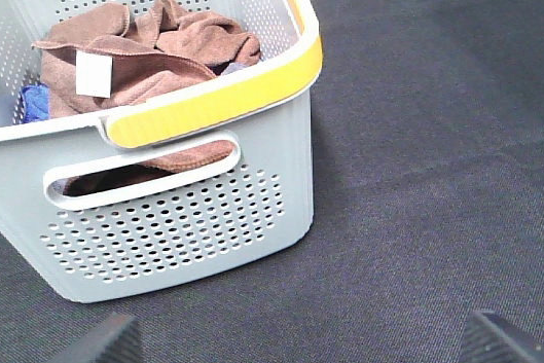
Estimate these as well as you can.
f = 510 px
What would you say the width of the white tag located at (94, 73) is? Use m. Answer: Roughly 0.028 m.
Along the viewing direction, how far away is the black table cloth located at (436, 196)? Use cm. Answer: Roughly 47.5 cm.
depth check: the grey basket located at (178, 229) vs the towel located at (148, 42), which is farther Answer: The towel.
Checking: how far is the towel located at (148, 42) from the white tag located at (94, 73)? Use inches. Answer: Roughly 7.4 in.
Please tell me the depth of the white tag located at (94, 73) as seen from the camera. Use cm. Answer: Roughly 41.4 cm.
